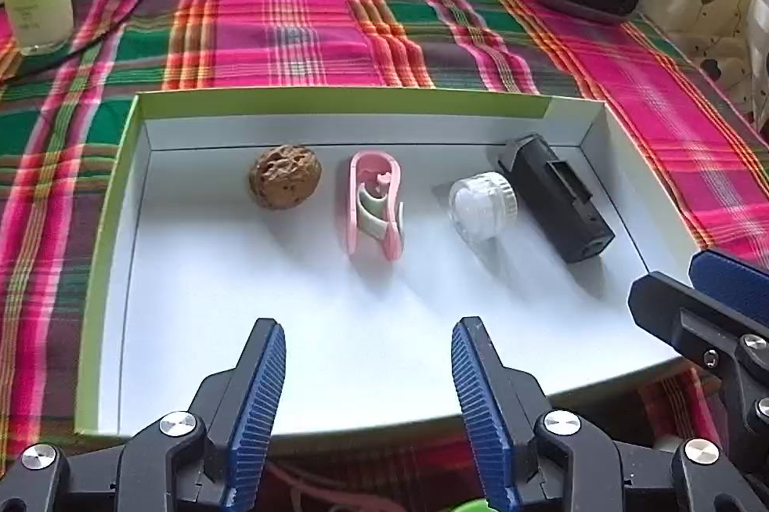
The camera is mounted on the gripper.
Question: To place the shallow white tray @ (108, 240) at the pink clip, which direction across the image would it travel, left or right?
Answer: right

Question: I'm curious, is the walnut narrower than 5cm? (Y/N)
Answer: Y.

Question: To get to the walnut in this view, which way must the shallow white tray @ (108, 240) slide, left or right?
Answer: right

